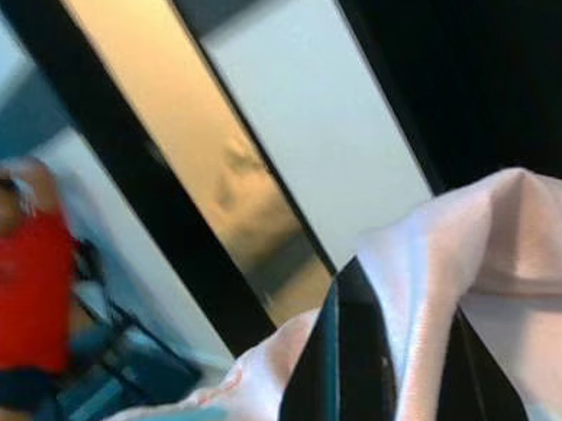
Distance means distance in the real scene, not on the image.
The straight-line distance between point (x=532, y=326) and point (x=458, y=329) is 1.6in.
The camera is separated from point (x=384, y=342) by 3.0in.
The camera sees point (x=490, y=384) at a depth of 2.9in.
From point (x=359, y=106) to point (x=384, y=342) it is 30.1in.
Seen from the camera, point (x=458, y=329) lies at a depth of 3.1in.
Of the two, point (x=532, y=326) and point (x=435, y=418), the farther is point (x=532, y=326).
